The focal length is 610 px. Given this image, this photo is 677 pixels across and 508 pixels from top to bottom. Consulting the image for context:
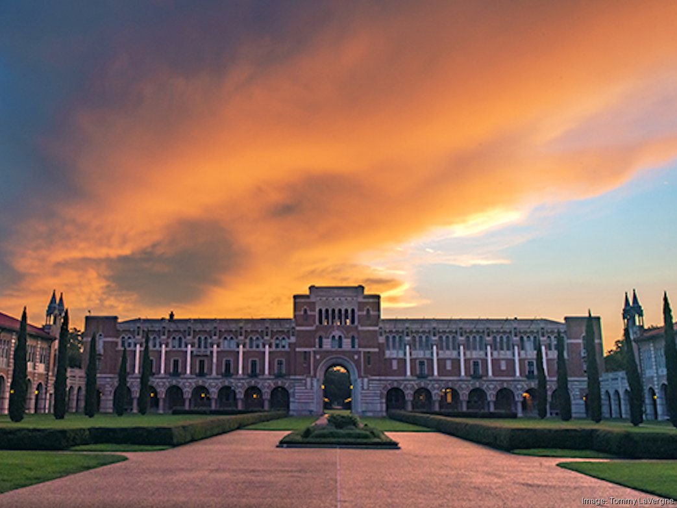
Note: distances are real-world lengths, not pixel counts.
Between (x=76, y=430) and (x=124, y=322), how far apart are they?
55.6 meters

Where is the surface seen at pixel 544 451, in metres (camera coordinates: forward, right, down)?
(24.34, 8.20, 7.85)

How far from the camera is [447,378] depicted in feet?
240

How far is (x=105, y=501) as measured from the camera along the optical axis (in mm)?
12828

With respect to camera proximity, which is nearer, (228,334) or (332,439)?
(332,439)

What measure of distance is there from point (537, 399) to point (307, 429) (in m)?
50.9

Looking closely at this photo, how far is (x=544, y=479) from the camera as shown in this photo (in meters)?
16.9

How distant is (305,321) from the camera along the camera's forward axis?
7288 centimetres

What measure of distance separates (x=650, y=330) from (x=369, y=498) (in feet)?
200

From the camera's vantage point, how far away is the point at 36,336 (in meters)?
61.4

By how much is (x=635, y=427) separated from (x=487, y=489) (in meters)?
31.9

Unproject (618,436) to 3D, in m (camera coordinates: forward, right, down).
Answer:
(22.94, 10.53, 6.84)

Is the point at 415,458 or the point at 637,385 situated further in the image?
the point at 637,385

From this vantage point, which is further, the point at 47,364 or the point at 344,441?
the point at 47,364

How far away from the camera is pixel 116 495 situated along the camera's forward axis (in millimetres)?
13641

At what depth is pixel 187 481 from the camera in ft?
52.0

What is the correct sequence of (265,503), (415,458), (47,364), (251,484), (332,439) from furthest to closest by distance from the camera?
(47,364), (332,439), (415,458), (251,484), (265,503)

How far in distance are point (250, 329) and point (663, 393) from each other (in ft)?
149

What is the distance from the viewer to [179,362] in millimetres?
75375

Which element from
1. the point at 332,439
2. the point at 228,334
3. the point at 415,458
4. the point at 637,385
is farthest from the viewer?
the point at 228,334

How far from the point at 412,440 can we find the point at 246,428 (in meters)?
13.6

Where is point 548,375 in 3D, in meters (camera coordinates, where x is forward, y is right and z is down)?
(72.75, 25.06, 14.42)

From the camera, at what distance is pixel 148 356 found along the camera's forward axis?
216 ft
